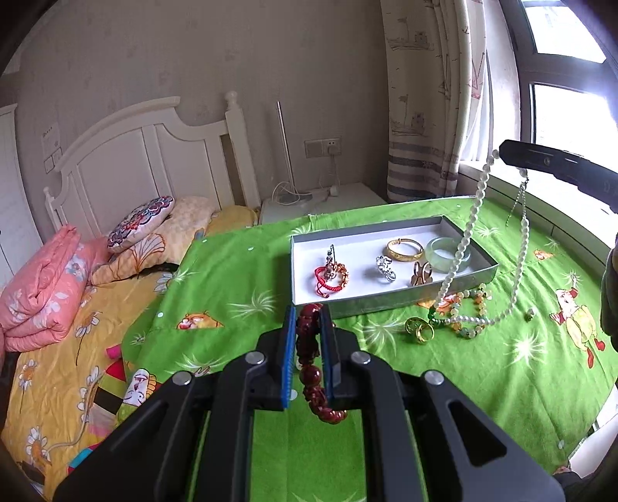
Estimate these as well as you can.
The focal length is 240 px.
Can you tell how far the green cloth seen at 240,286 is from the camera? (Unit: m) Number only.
0.36
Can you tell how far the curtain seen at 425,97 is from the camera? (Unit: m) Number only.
0.68
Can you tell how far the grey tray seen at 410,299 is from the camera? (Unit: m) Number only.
0.27
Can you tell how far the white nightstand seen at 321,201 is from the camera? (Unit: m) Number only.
1.01
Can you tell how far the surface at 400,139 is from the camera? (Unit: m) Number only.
0.83
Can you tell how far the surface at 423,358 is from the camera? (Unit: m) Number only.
0.21
